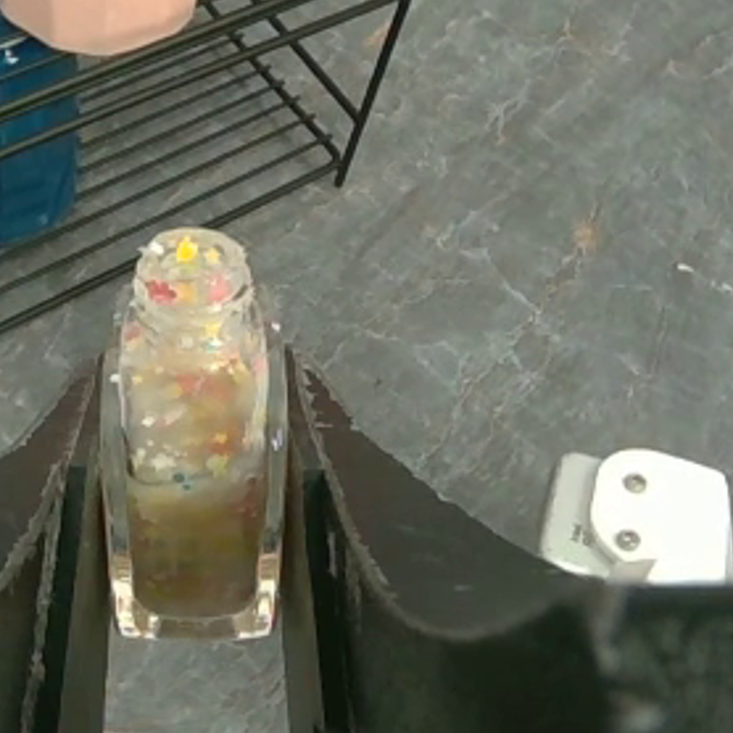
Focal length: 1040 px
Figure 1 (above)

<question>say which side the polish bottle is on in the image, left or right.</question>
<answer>left</answer>
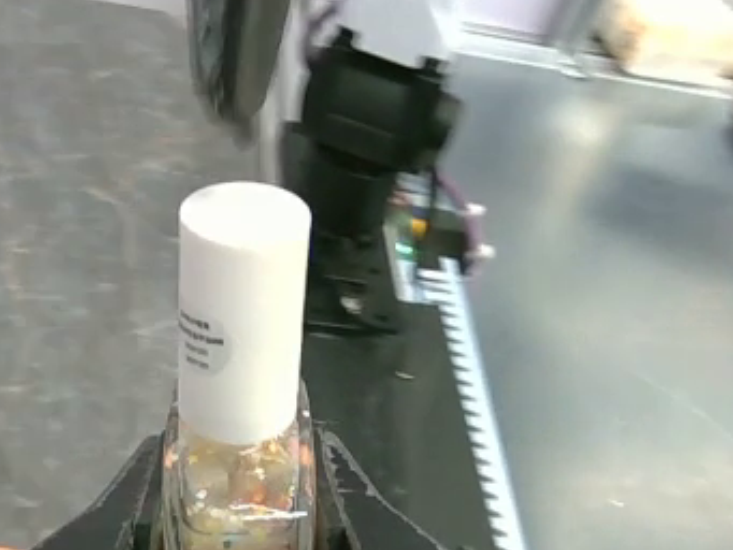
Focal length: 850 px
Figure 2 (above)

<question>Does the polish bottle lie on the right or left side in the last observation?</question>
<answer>left</answer>
